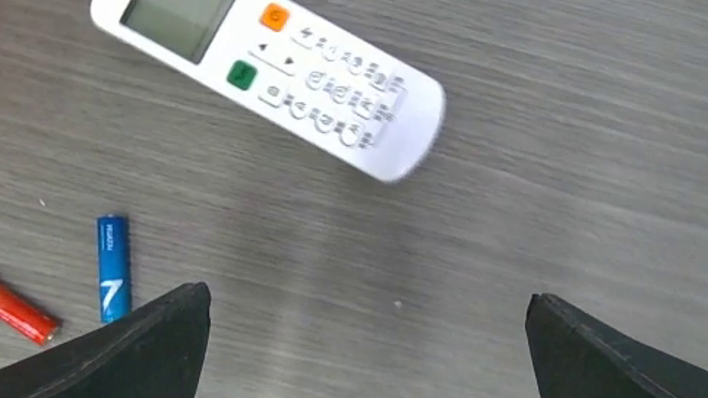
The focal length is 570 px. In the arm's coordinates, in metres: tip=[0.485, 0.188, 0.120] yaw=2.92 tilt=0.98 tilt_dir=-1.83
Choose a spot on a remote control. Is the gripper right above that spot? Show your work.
Remote control: at (174, 3)
Where the gripper would land: (358, 297)
Error right in the image ≈ -0.073 m
Error up in the image ≈ 0.114 m
Image right, in the arm's axes = (cos(yaw), sin(yaw)) = (cos(2.92), sin(2.92)) = (-0.976, 0.220)
Image up, in the arm's axes = (-sin(yaw), cos(yaw)) = (-0.220, -0.976)
Move = error right × image right + error up × image up = -0.073 × (-0.976, 0.220) + 0.114 × (-0.220, -0.976) = (0.046, -0.127) m
Goal = tip + move = (0.485, 0.188) + (0.046, -0.127) = (0.531, 0.061) m
Distance to move = √(0.046² + (-0.127)²) = 0.135 m
Lined up (within 0.02 m)? 0.135 ≥ 0.02, so no
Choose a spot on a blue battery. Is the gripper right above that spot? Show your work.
Blue battery: at (113, 227)
Where the gripper would land: (358, 297)
Error right in the image ≈ -0.098 m
Error up in the image ≈ 0.027 m
Image right, in the arm's axes = (cos(yaw), sin(yaw)) = (cos(2.92), sin(2.92)) = (-0.976, 0.220)
Image up, in the arm's axes = (-sin(yaw), cos(yaw)) = (-0.220, -0.976)
Move = error right × image right + error up × image up = -0.098 × (-0.976, 0.220) + 0.027 × (-0.220, -0.976) = (0.090, -0.048) m
Goal = tip + move = (0.485, 0.188) + (0.090, -0.048) = (0.575, 0.140) m
Distance to move = √(0.090² + (-0.048)²) = 0.102 m
Lined up (within 0.02 m)? 0.102 ≥ 0.02, so no
